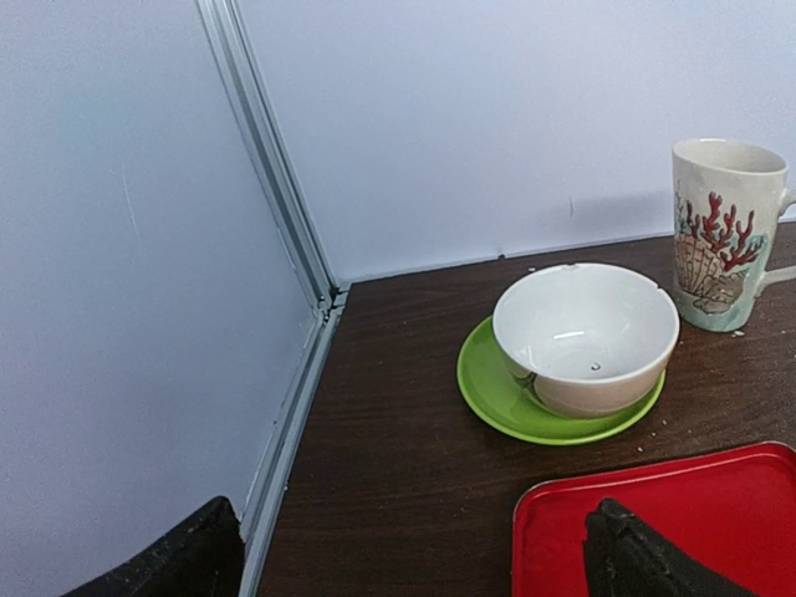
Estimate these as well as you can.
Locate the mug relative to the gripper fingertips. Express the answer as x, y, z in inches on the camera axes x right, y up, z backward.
(8.3, 5.1, -4.7)
